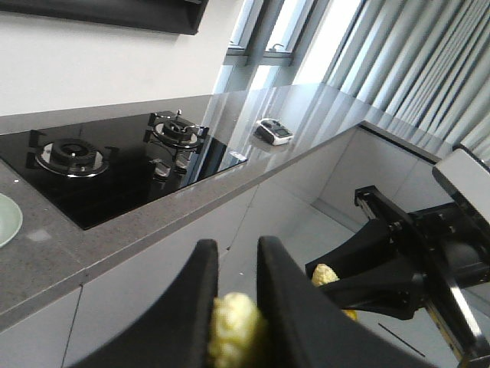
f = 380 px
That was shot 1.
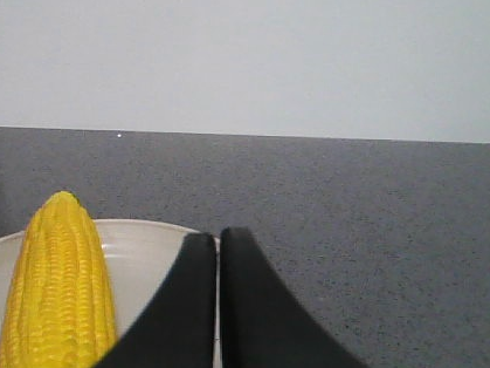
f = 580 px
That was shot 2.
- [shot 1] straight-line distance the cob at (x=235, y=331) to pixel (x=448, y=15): 359.3cm
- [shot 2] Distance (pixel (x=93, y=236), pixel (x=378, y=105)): 42.3cm
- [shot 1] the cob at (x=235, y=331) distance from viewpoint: 9.2cm
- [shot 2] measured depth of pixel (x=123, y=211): 44.9cm
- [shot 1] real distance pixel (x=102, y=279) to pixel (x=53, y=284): 13.0cm
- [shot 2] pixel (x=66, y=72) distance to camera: 64.5cm
